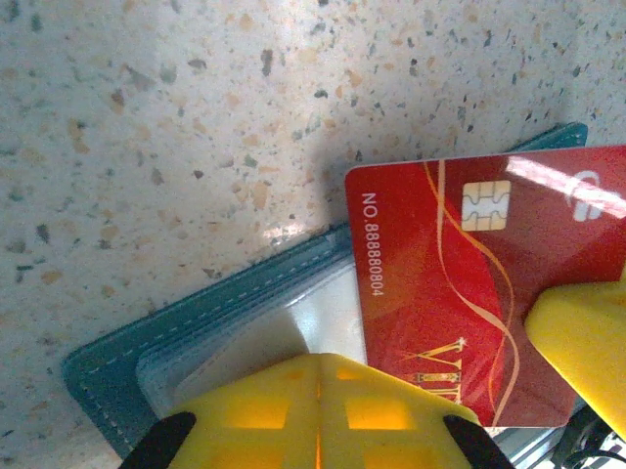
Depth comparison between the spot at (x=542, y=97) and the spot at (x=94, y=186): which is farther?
the spot at (x=542, y=97)

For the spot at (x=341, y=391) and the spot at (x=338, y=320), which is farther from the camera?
the spot at (x=338, y=320)

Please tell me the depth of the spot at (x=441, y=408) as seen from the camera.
about 6.4 centimeters

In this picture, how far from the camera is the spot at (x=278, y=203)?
about 7.9 centimeters

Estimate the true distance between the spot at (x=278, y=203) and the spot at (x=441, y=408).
about 4.9 centimeters

